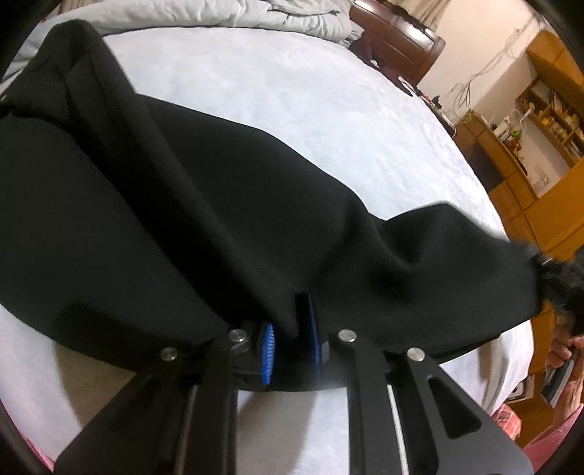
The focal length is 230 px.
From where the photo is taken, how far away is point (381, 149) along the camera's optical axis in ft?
1.040

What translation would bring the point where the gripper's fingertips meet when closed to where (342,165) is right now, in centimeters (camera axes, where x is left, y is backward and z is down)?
(-5.4, -10.4, -11.7)

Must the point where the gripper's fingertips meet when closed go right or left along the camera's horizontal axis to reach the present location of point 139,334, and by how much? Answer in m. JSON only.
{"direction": "left", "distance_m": 0.085}

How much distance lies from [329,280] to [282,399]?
3.25 inches

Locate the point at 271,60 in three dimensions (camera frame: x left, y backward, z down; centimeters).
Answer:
(4.9, -36.8, -39.0)

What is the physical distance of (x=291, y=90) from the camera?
302mm

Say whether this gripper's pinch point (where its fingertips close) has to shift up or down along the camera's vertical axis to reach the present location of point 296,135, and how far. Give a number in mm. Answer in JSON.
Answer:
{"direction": "up", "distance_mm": 150}

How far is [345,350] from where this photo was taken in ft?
0.246

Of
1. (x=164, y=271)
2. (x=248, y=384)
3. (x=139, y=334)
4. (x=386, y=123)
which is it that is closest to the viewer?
(x=248, y=384)

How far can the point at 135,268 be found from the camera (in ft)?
0.360

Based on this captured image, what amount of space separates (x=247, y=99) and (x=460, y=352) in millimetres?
378

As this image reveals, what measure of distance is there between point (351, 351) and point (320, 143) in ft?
0.750

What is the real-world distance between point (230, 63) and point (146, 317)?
1.300ft

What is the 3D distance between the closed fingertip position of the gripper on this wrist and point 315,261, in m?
0.032

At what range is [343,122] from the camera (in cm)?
30.9

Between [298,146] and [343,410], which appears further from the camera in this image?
[298,146]

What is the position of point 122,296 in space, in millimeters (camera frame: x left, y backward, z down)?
(98, -98, 32)

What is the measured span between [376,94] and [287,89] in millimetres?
433

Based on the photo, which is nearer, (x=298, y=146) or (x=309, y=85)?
(x=298, y=146)

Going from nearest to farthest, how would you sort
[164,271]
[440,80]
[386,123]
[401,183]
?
[164,271] → [401,183] → [386,123] → [440,80]

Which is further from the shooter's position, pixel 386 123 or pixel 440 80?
pixel 440 80

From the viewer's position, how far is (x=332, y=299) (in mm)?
141

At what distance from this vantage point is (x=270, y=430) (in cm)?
8.9

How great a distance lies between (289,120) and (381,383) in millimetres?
269

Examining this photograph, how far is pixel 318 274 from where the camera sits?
14.7 cm

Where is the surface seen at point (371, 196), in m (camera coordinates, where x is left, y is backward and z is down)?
(-0.084, -0.229, -0.048)

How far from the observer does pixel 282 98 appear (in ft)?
0.889
